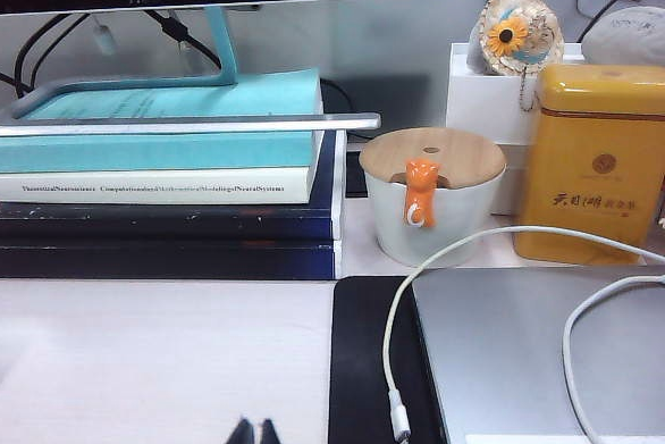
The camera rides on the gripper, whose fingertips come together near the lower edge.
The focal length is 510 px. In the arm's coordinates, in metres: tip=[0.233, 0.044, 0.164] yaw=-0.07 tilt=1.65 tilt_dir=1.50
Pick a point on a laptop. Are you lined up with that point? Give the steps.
Laptop: pixel (540, 375)
Going straight down, the gripper lands: below the picture
Error right in the picture ≈ 0.119 m
Error up in the picture ≈ 0.137 m
Picture right, in the arm's axes = (cos(yaw), sin(yaw)) = (cos(-0.07), sin(-0.07)) = (0.998, -0.070)
Picture up, in the arm's axes = (-sin(yaw), cos(yaw)) = (0.070, 0.998)
Move = error right × picture right + error up × picture up = 0.119 × (0.998, -0.070) + 0.137 × (0.070, 0.998) = (0.128, 0.128) m
New position = tip + move = (0.233, 0.044) + (0.128, 0.128) = (0.361, 0.172) m
Distance to move = √(0.128² + 0.128²) = 0.181 m
Lined up (within 0.02 m)? 0.181 ≥ 0.02, so no
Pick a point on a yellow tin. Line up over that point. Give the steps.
Yellow tin: pixel (599, 159)
Going straight down, the gripper lands: below the picture
Error right in the picture ≈ 0.195 m
Error up in the picture ≈ 0.264 m
Picture right, in the arm's axes = (cos(yaw), sin(yaw)) = (cos(-0.07), sin(-0.07)) = (0.998, -0.070)
Picture up, in the arm's axes = (-sin(yaw), cos(yaw)) = (0.070, 0.998)
Move = error right × picture right + error up × picture up = 0.195 × (0.998, -0.070) + 0.264 × (0.070, 0.998) = (0.213, 0.250) m
New position = tip + move = (0.233, 0.044) + (0.213, 0.250) = (0.446, 0.294) m
Distance to move = √(0.213² + 0.250²) = 0.328 m
Lined up before moving (within 0.02 m)? 0.328 ≥ 0.02, so no
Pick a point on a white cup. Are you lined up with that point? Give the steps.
White cup: pixel (431, 195)
Going straight down, the gripper lands: below the picture
Error right in the picture ≈ 0.081 m
Error up in the picture ≈ 0.241 m
Picture right, in the arm's axes = (cos(yaw), sin(yaw)) = (cos(-0.07), sin(-0.07)) = (0.998, -0.070)
Picture up, in the arm's axes = (-sin(yaw), cos(yaw)) = (0.070, 0.998)
Move = error right × picture right + error up × picture up = 0.081 × (0.998, -0.070) + 0.241 × (0.070, 0.998) = (0.098, 0.235) m
New position = tip + move = (0.233, 0.044) + (0.098, 0.235) = (0.331, 0.279) m
Distance to move = √(0.098² + 0.235²) = 0.255 m
Lined up (within 0.02 m)? 0.255 ≥ 0.02, so no
